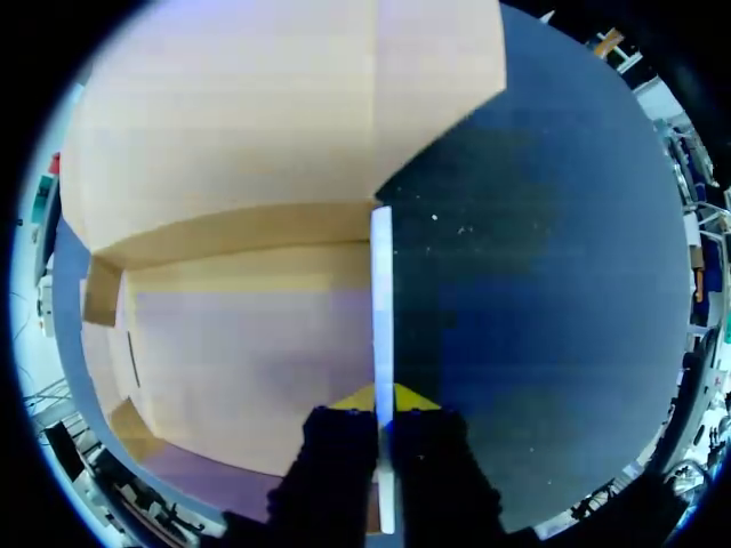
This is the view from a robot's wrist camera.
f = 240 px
Measured from the camera, is point (404, 298) farther than the side wall at (382, 298)? Return JSON.
=> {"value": true}
What is the direct line distance between point (562, 298) and the side wall at (382, 298) in cm? Return JSON.
=> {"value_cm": 11.2}
Depth to point (531, 202), please. I need it in cm. Return JSON.
=> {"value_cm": 10.9}
What is the depth value of point (407, 264) in cm? Return JSON.
=> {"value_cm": 10.8}
How far do you reckon point (531, 202) is from point (189, 376) in cm? Return JSON.
=> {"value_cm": 22.5}
In this photo, does point (500, 450) lie less than 20 centimetres from the point the shot was taken from? Return JSON.
=> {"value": true}
